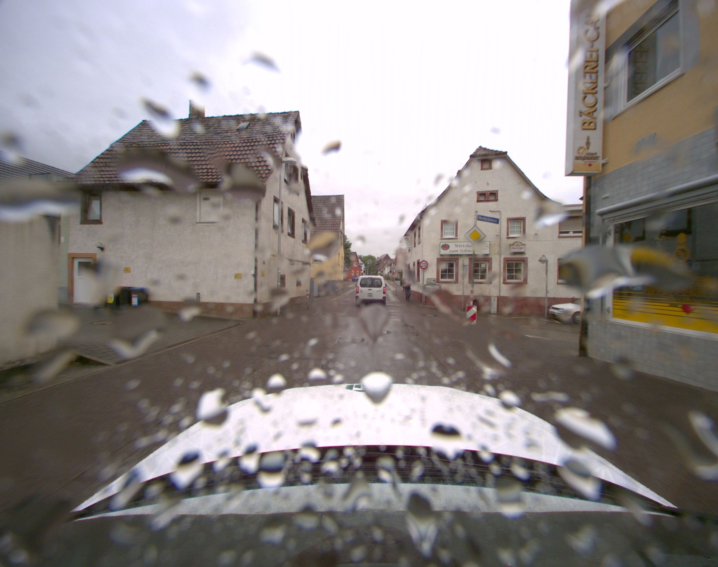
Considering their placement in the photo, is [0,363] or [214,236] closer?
[0,363]

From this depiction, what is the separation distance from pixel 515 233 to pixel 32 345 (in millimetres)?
19579

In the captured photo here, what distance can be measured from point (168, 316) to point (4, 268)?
6.73m

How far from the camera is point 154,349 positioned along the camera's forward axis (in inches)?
221

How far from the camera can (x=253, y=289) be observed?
10.3 metres

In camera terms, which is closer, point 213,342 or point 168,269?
point 213,342

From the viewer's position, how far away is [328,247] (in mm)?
25771

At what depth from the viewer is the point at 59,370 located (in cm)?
425

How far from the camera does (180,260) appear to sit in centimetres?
1060

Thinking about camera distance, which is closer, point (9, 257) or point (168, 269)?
point (9, 257)

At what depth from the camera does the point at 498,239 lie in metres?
16.8

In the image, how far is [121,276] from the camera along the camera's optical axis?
1088 cm

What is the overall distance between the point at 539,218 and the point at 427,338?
13.6 m

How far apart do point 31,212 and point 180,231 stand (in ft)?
22.4

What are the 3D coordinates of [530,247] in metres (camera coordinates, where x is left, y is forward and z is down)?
(-10.12, 16.31, -2.04)

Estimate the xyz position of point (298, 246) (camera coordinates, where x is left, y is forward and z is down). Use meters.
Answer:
(3.58, 14.67, -1.92)

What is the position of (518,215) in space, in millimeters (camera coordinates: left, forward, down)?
(-9464, 16492, -4027)

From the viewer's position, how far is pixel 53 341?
447cm

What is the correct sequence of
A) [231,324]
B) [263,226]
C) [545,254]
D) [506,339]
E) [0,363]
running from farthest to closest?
1. [545,254]
2. [263,226]
3. [231,324]
4. [506,339]
5. [0,363]

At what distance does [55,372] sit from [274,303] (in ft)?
24.0

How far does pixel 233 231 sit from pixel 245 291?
7.69ft

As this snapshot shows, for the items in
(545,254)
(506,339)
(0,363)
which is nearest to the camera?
(0,363)

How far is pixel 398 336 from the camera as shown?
304 inches
